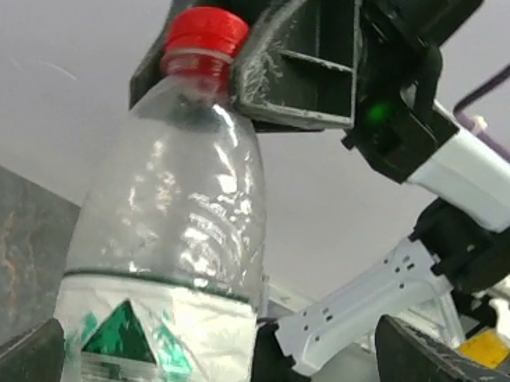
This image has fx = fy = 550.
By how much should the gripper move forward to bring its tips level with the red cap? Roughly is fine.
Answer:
Approx. 10 cm.
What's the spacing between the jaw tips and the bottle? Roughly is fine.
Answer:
Approximately 2 cm.
